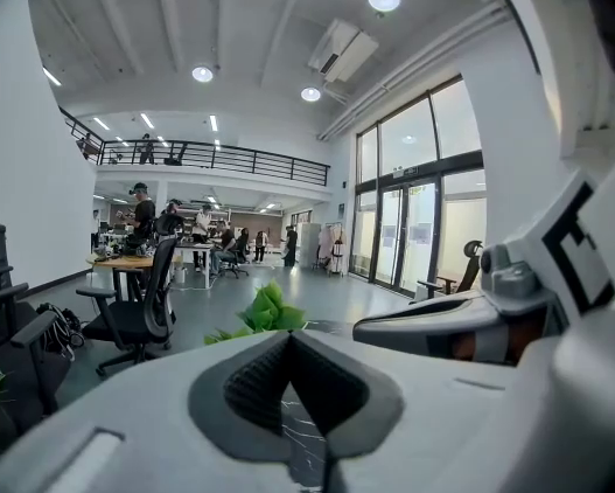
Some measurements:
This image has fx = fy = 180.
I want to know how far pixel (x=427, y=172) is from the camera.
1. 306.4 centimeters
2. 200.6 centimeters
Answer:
1
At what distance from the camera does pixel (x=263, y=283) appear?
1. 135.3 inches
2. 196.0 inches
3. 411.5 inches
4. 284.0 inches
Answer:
1
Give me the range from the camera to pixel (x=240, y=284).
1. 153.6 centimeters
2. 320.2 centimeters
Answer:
2
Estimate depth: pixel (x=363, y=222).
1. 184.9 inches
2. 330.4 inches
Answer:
1
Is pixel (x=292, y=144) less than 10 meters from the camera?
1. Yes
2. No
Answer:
1
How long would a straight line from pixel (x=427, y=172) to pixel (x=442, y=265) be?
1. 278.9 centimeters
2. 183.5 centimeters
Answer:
2
